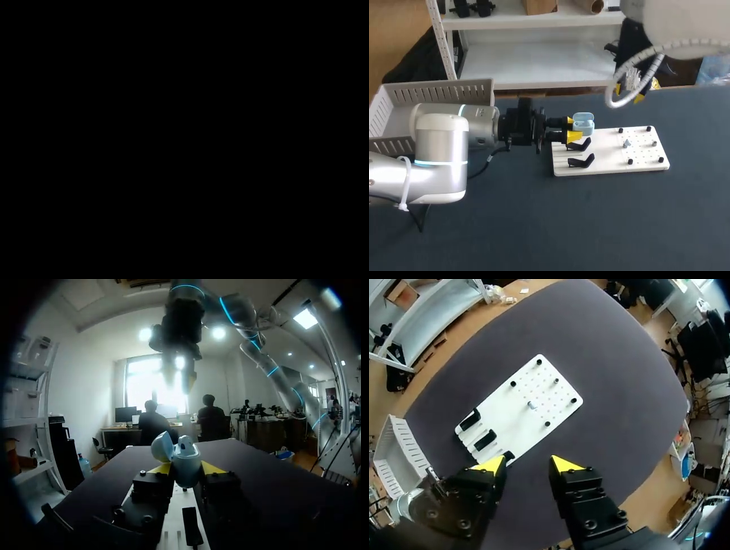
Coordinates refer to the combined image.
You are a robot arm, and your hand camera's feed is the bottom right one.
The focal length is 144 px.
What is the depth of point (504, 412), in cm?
33.2
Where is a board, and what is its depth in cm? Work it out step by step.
Pixel: (554, 386)
Endpoints: (495, 390), (539, 441)
Size in the image = sqrt((539 - 495)^2 + (441 - 390)^2) = 67 px
Physical size: about 15.9 cm
Depth = focal length * physical size / size in the image = 144 * 15.9 / 67 = 34.2 cm
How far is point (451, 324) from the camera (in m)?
1.194
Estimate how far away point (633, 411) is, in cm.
31.9
